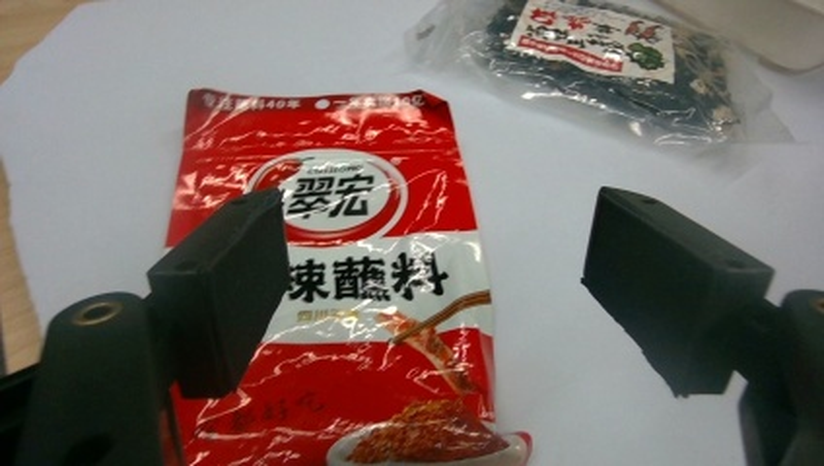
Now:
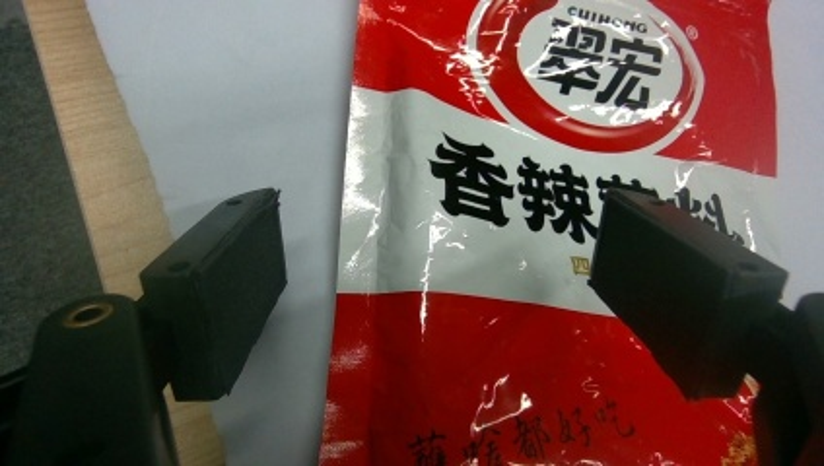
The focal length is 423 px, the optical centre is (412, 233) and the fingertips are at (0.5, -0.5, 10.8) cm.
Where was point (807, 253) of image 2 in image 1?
[520, 270]
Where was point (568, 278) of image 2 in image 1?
[293, 325]
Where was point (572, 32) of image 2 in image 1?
[311, 182]
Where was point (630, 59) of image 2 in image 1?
[351, 187]
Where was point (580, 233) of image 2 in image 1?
[311, 297]
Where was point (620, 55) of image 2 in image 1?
[344, 186]
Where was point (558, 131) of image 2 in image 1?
[304, 240]
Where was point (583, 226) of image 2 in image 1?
[316, 292]
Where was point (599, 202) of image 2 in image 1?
[333, 276]
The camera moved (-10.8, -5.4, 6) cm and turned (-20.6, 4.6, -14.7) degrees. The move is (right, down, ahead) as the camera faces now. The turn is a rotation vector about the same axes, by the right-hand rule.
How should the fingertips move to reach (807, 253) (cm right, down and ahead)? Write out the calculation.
In image 1: (520, 270)
Lens distortion: small
With the camera's turn undone = (520, 270) rotated by (20.6, -4.6, 14.7) degrees = (493, 140)
Parallax in x = 493 − 807 = -314 px
Pixels from centre = 493 − 412 = 81 px
Depth = (focal length × move right − pixels from centre × move ahead) ÷ parallax = (423 × (-10.8) − 81 × 6) ÷ (-314) = (-4568.4 − 486) ÷ (-314) = -5054.4 ÷ (-314) = 16.1 cm
Right of the camera ≈ 15.2 cm
Down from the camera ≈ 0.8 cm
Offset = (right, down, depth) − fingertips = (15.2, 0.8, 16.1) − (0.5, -0.5, 10.8) = (14.7, 1.3, 5.3) cm
If I closed now, would that point be between the fingertips? no
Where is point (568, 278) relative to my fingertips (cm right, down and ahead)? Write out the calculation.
In image 1: (293, 325)
Lens distortion: small
With the camera's turn undone = (293, 325) rotated by (20.6, -4.6, 14.7) degrees = (255, 134)
Parallax in x = 255 − 568 = -313 px
Pixels from centre = 255 − 412 = -157 px
Depth = (focal length × move right − pixels from centre × move ahead) ÷ parallax = (423 × (-10.8) − (-157) × 6) ÷ (-313) = (-4568.4 − (-942)) ÷ (-313) = -3626.4 ÷ (-313) = 11.6 cm
Right of the camera = (x − centre x) × depth ÷ focal length = (568 − 412) × 11.6 ÷ 423 = 4.3 cm
Down from the camera = (y − centre y) × depth ÷ focal length = (278 − 233) × 11.6 ÷ 423 = 1.2 cm
Offset = (right, down, depth) − fingertips = (4.3, 1.2, 11.6) − (0.5, -0.5, 10.8) = (3.8, 1.7, 0.8) cm
If I closed now, would that point be between the fingertips? no
